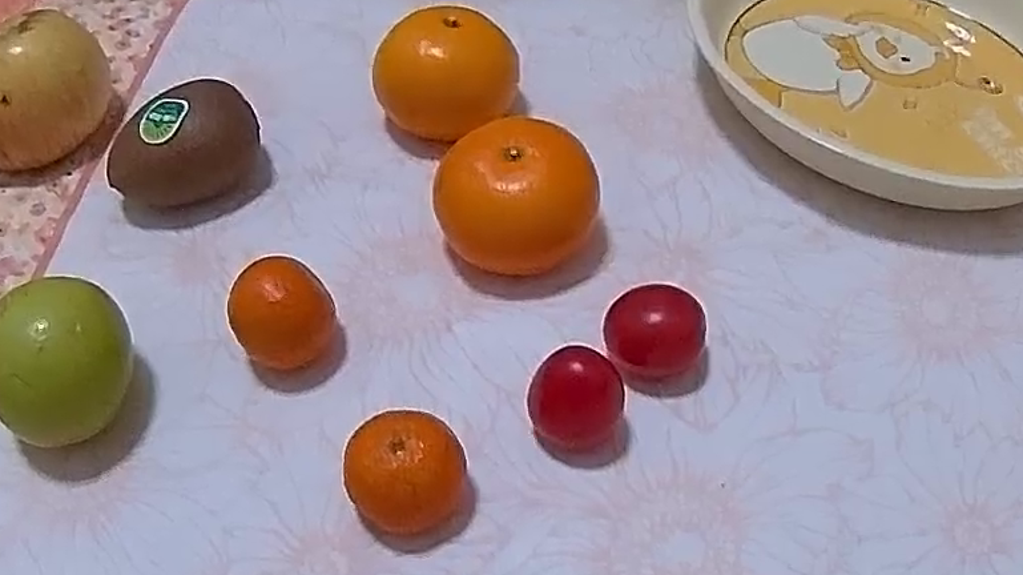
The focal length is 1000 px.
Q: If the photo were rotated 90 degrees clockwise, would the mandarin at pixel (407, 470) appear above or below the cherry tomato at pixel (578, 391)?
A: above
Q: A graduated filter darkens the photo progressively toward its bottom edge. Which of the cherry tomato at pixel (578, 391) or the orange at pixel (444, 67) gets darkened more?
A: the cherry tomato
